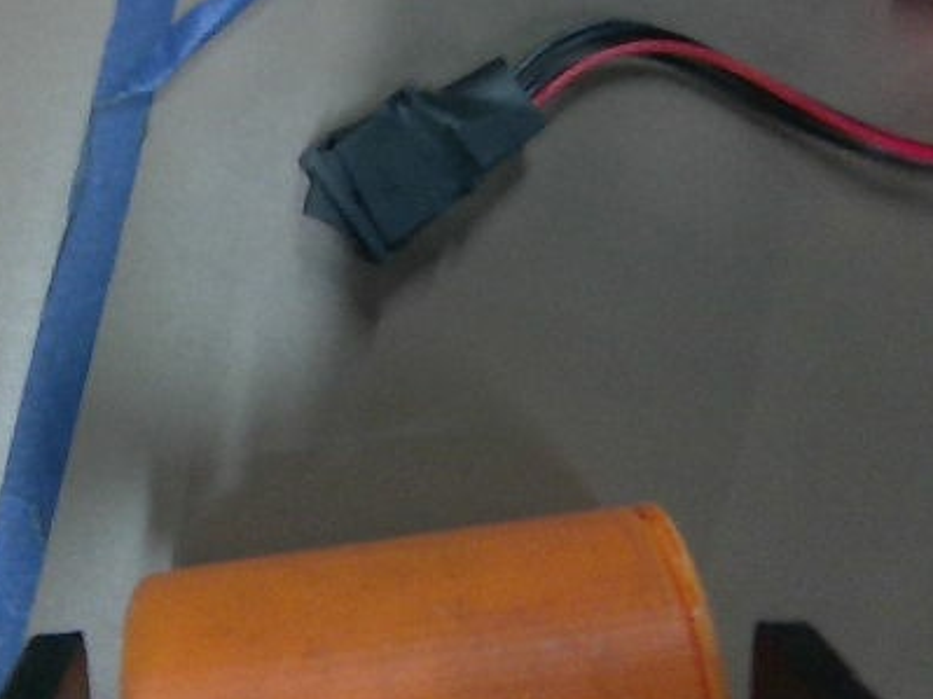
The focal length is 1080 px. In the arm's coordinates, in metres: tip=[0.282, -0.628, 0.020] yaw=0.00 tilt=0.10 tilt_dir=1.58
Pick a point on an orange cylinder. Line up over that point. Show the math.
Orange cylinder: at (426, 658)
Going straight down, the gripper lands at: (411, 652)
Gap right in the picture ≈ 0.002 m
Gap up in the picture ≈ 0.005 m
Picture right, in the arm's axes = (cos(yaw), sin(yaw)) = (cos(0.00), sin(0.00)) = (1.000, 0.000)
Picture up, in the arm's axes = (-sin(yaw), cos(yaw)) = (0.000, 1.000)
Move = gap right × picture right + gap up × picture up = 0.002 × (1.000, 0.000) + 0.005 × (0.000, 1.000) = (0.002, 0.005) m
Goal = tip + move = (0.282, -0.628) + (0.002, 0.005) = (0.284, -0.623) m
Distance to move = √(0.002² + 0.005²) = 0.005 m
Lined up already (within 0.02 m)? 0.005 < 0.02, so yes
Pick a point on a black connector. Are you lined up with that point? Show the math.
Black connector: at (415, 167)
Going straight down, the gripper lands at: (411, 652)
Gap right in the picture ≈ 0.003 m
Gap up in the picture ≈ 0.073 m
Picture right, in the arm's axes = (cos(yaw), sin(yaw)) = (cos(0.00), sin(0.00)) = (1.000, 0.000)
Picture up, in the arm's axes = (-sin(yaw), cos(yaw)) = (0.000, 1.000)
Move = gap right × picture right + gap up × picture up = 0.003 × (1.000, 0.000) + 0.073 × (0.000, 1.000) = (0.003, 0.073) m
Goal = tip + move = (0.282, -0.628) + (0.003, 0.073) = (0.285, -0.555) m
Distance to move = √(0.003² + 0.073²) = 0.073 m
Lined up (within 0.02 m)? 0.073 ≥ 0.02, so no
